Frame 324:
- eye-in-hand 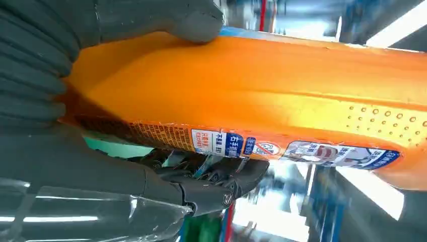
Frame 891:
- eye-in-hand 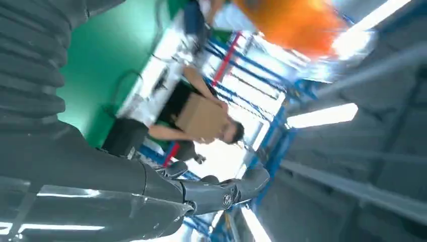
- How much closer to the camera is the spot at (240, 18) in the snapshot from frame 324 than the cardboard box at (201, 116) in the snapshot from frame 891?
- 0.180 m
